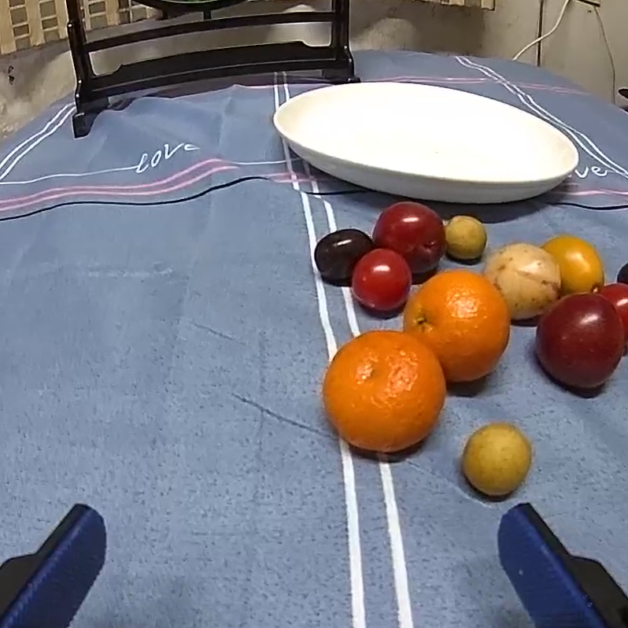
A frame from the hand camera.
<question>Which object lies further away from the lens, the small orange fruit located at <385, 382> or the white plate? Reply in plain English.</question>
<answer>That would be the white plate.</answer>
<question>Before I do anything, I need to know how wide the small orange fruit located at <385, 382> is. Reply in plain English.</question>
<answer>42 mm, roughly.</answer>
